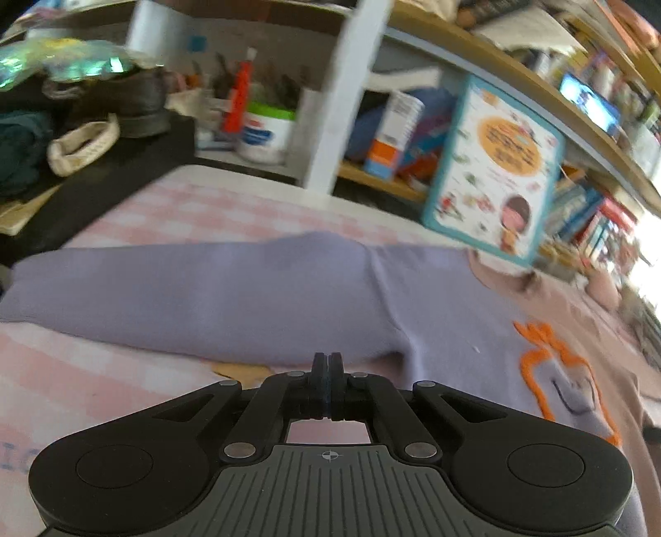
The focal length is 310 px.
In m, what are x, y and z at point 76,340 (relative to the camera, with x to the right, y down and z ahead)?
(-0.151, 0.033, 0.134)

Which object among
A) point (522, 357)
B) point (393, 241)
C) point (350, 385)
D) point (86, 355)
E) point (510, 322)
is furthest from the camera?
point (393, 241)

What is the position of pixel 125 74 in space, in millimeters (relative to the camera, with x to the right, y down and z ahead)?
(-260, -264, 254)

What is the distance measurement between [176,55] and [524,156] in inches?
29.88

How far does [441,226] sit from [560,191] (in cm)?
34.2

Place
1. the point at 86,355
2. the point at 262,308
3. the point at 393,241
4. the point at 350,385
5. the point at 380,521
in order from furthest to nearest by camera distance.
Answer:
the point at 393,241 → the point at 262,308 → the point at 86,355 → the point at 350,385 → the point at 380,521

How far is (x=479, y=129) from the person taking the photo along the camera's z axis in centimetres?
41.8

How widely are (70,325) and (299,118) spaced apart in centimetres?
44.5

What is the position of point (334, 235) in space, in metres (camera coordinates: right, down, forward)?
(0.003, -0.046, 0.283)

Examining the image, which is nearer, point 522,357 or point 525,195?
point 522,357

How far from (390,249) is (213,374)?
0.214 metres

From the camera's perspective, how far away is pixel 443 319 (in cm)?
24.7

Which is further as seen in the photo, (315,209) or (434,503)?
(315,209)

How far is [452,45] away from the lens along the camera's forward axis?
0.372 m

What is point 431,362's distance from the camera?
0.199 m

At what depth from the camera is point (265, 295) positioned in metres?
0.211

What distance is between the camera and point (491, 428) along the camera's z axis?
62 millimetres

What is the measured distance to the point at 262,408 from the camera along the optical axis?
7.7 cm

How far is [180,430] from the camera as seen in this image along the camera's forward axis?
0.205 feet

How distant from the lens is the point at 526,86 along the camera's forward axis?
0.388m

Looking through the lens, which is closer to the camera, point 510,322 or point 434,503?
point 434,503

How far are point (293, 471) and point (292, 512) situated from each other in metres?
0.011

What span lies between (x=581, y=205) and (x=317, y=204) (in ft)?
2.023
